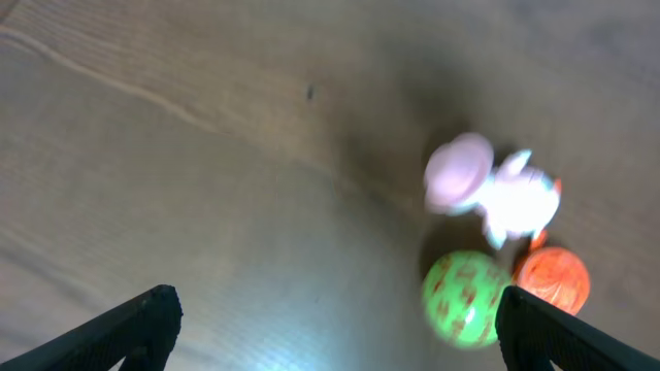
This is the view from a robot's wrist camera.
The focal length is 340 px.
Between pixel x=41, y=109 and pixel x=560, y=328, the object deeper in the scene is pixel x=41, y=109.
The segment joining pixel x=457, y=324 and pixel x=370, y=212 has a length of 117 mm.
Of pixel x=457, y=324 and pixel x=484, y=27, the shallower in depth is pixel x=457, y=324.
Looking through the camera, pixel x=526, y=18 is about 349 mm away.
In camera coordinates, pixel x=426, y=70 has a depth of 340 mm.
